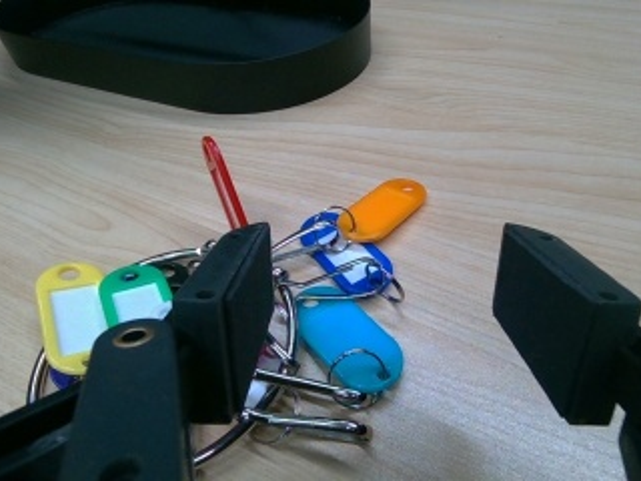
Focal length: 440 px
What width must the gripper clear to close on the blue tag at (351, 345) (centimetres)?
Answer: Best guess: 2.2 centimetres.
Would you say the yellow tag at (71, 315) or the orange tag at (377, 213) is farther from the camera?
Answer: Looks like the orange tag.
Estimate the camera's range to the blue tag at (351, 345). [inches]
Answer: The depth is 5.4 inches.
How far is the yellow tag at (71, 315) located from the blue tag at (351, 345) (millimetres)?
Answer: Roughly 93 millimetres.
